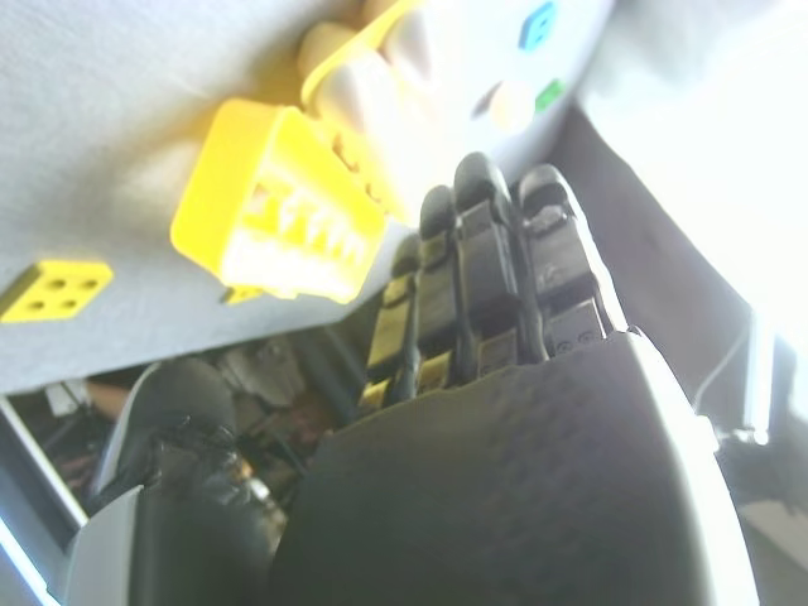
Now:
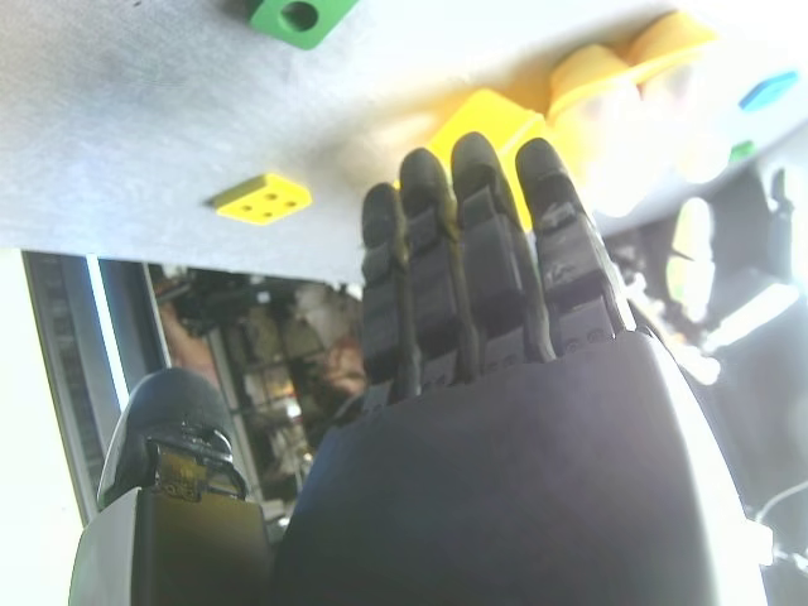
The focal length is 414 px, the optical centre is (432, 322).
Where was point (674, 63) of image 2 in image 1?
[400, 16]
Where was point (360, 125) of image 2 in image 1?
[111, 176]
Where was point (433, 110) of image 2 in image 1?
[186, 137]
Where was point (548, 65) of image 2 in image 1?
[285, 55]
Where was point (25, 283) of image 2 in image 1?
out of view
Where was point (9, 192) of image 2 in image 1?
out of view
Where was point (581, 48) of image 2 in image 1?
[310, 29]
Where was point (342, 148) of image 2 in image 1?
[109, 206]
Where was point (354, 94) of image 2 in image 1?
[75, 145]
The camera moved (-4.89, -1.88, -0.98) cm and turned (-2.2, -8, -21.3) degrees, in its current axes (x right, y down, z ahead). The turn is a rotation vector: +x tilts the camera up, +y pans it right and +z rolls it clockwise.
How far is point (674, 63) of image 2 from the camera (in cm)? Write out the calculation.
In image 1: (400, 16)
Lens distortion: small
Without the rotation = (400, 16) rotated by (2.2, 8, 21.3) degrees = (579, 6)
Parallax in x = 579 - 674 = -95 px
Pixels from centre = 579 - 432 = 147 px
Depth = (focal length * move right - pixels from centre * move ahead) / parallax = (414 * (-4.89) - 147 * (-0.98)) / (-95) = (-2024.46 - (-144.06)) / (-95) = -1880.4 / (-95) = 19.8 cm
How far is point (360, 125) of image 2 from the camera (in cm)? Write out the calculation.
In image 1: (111, 176)
Lens distortion: small
Without the rotation = (111, 176) rotated by (2.2, 8, 21.3) degrees = (259, 80)
Parallax in x = 259 - 360 = -101 px
Pixels from centre = 259 - 432 = -173 px
Depth = (focal length * move right - pixels from centre * move ahead) / parallax = (414 * (-4.89) - (-173) * (-0.98)) / (-101) = (-2024.46 - 169.54) / (-101) = -2194 / (-101) = 21.7 cm
